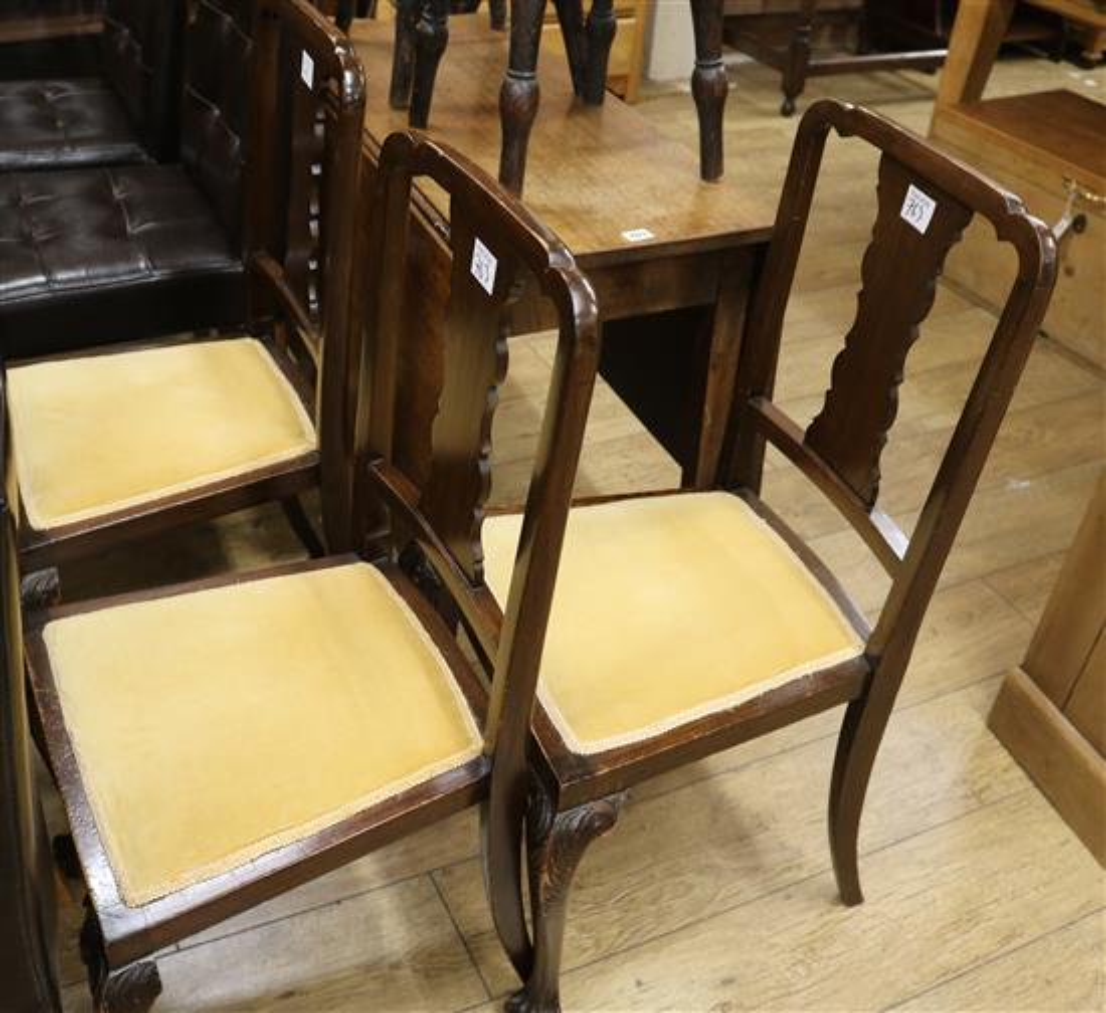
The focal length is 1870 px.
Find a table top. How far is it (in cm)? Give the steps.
Position in the image: (574, 155)
Opposite edges: (356, 47), (763, 240)
Span in the image = √((763 − 356)² + (240 − 47)²) = 450 px
Real span ≈ 64.7 cm
Depth = focal length × real span ÷ span in the image = 1870 × 64.7 ÷ 450 = 268.9 cm
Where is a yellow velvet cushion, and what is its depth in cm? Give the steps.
Position in the image: (250, 716)
Opposite edges: (77, 756), (447, 672)
Span in the image = √((447 − 77)² + (756 − 672)²) = 379 px
Real span ≈ 42.1 cm
Depth = focal length × real span ÷ span in the image = 1870 × 42.1 ÷ 379 = 207.7 cm
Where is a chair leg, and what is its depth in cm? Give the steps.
Position in the image: (853, 790)
Opposite edges: (841, 899), (863, 696)
Span in the image = √((863 − 841)² + (899 − 696)²) = 204 px
Real span ≈ 25.8 cm
Depth = focal length × real span ÷ span in the image = 1870 × 25.8 ÷ 204 = 236.5 cm
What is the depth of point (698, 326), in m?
2.642
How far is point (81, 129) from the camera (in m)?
3.312
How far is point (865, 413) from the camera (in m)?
2.203
